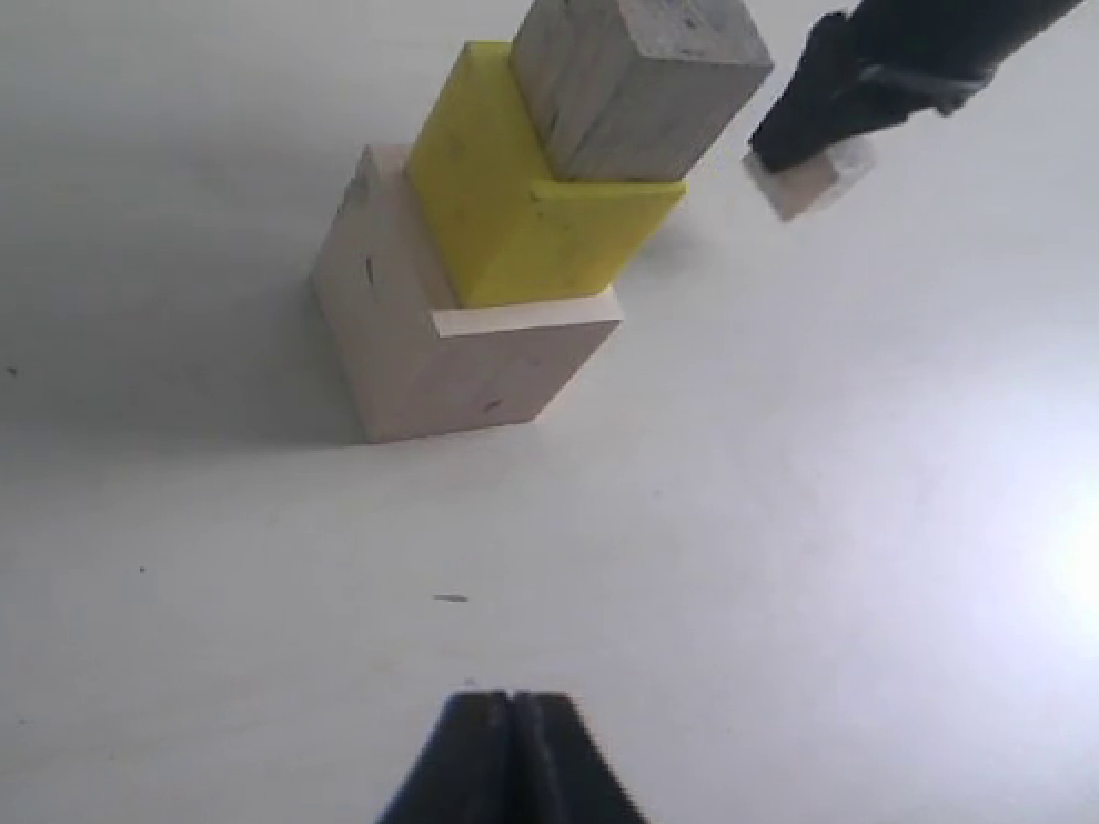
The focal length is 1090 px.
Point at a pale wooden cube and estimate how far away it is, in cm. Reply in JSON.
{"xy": [431, 365], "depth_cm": 38.2}
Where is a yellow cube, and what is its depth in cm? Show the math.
Location: (525, 234)
Endpoints: (425, 127), (615, 276)
Span in the image = sqrt((615 - 425)**2 + (276 - 127)**2) = 241 px
Actual span ~ 8.3 cm
Distance from the camera = focal length * actual span / span in the image = 1090 * 8.3 / 241 = 37.5 cm
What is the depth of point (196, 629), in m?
0.37
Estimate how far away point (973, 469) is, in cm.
57.2
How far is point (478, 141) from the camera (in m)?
0.34
